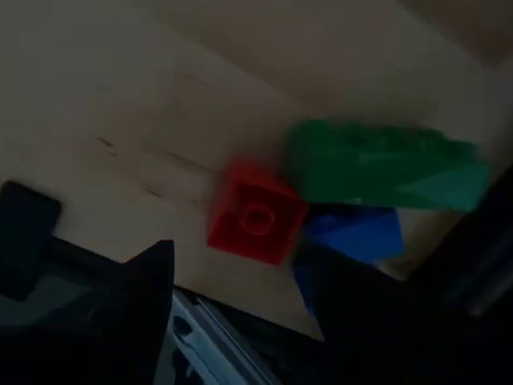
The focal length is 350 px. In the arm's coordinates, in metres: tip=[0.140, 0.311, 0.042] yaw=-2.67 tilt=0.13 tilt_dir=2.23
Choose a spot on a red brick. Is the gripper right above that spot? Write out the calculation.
Red brick: pixel (255, 218)
Spot straight below the gripper: (237, 214)
Offset right in the image ≈ 0.008 m
Offset up in the image ≈ -0.003 m
Image right, in the arm's axes = (cos(yaw), sin(yaw)) = (cos(-2.67), sin(-2.67)) = (-0.891, -0.454)
Image up, in the arm's axes = (-sin(yaw), cos(yaw)) = (0.454, -0.891)
Move = offset right × image right + offset up × image up = 0.008 × (-0.891, -0.454) + (-0.003) × (0.454, -0.891) = (-0.008, -0.001) m
Goal = tip + move = (0.140, 0.311) + (-0.008, -0.001) = (0.132, 0.310) m
Length of the move = √((-0.008)² + (-0.001)²) = 0.008 m
Lined up (within 0.02 m)? 0.008 < 0.02, so yes
